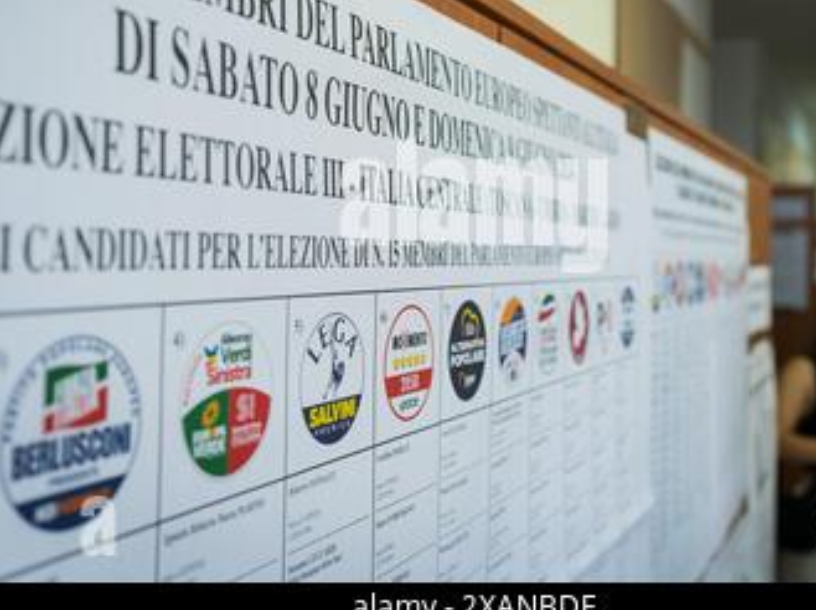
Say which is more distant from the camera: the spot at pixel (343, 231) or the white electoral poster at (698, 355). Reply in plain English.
The white electoral poster at (698, 355) is the farther one.
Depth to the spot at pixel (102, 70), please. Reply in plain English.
Estimated at 1.70 m.
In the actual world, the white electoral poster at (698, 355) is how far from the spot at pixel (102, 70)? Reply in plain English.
That's roughly 1.64 m.
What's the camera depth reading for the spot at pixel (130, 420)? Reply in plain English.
The spot at pixel (130, 420) sits about 1.73 m away.
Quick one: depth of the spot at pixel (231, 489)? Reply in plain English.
Somewhere near 1.81 m.
